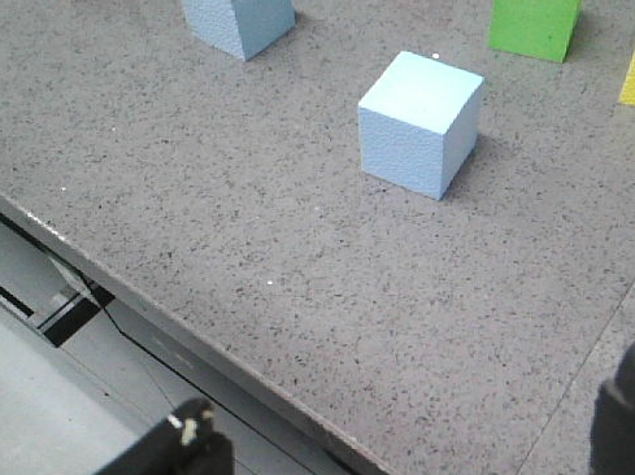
Explaining to a person looking back at the camera: is the resting block at [418, 110] on their right or left relative to the green cube at [536, 0]?
=> right
If a gripper meant to grasp the leftmost of the resting block at [418, 110] or the green cube at [536, 0] in the image slipped onto the other one, which did it end up grasping?
=> the green cube
